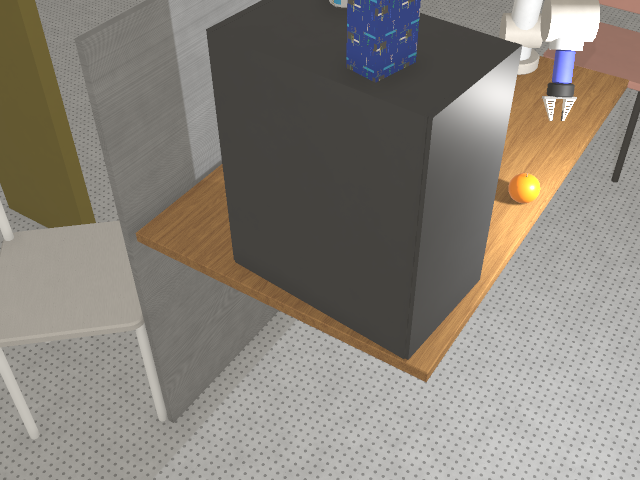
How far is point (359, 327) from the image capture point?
60.73 inches

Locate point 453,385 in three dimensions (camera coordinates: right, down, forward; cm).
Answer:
(42.1, 45.9, 240.5)

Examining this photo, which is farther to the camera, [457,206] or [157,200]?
[157,200]

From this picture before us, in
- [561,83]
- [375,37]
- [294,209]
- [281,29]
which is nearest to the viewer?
[375,37]

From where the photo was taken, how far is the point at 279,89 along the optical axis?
4.281ft

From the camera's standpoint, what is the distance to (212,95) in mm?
1882

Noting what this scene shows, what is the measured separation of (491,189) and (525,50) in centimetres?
98.5

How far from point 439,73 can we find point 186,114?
788 mm

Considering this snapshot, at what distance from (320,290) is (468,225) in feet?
1.077

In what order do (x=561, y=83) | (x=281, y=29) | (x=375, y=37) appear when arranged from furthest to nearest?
(x=561, y=83) > (x=281, y=29) > (x=375, y=37)

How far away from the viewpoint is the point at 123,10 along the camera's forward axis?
4425 millimetres

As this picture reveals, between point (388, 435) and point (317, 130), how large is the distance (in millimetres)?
1257

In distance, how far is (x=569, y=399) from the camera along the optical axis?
2360 millimetres

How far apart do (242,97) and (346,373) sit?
1286 mm

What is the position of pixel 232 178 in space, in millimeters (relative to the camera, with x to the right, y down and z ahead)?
(-177, -124, 1542)

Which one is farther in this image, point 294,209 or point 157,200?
point 157,200

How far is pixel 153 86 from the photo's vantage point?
5.539 ft

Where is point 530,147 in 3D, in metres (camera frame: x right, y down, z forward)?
(0.562, -0.247, 2.034)

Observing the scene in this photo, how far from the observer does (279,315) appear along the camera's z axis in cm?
263.5

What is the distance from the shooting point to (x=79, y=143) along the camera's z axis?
134.81 inches

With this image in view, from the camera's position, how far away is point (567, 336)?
254.9 centimetres

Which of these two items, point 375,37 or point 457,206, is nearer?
point 375,37

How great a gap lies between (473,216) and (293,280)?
40.1cm
